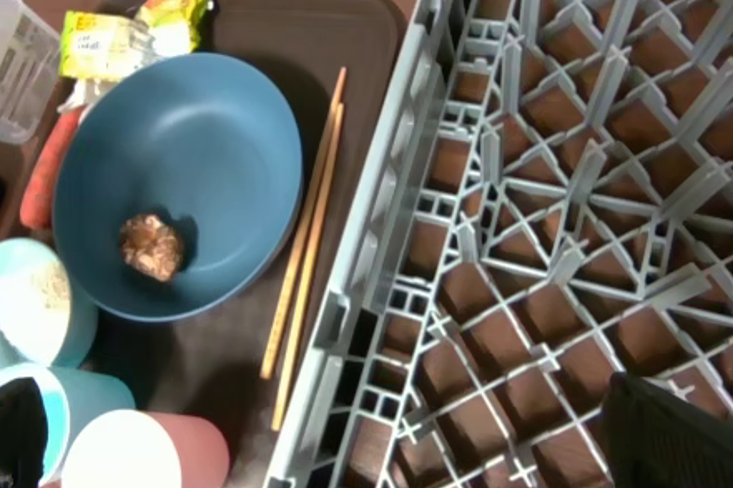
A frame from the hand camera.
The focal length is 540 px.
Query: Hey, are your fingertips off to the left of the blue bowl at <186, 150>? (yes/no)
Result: no
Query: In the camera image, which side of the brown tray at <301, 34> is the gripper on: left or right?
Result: right
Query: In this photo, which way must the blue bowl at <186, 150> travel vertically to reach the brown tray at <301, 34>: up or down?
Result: up
